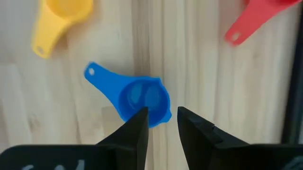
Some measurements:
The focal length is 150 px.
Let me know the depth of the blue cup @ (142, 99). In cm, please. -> The blue cup @ (142, 99) sits about 26.2 centimeters away.
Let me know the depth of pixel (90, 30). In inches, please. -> The camera is 10.0 inches from pixel (90, 30).
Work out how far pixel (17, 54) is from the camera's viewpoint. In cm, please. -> Somewhere near 25.9 centimeters.
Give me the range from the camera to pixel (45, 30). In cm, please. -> Somewhere near 22.2 centimeters.
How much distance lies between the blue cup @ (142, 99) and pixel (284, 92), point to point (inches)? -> My estimate is 10.2 inches.
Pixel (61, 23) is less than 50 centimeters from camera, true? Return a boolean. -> True
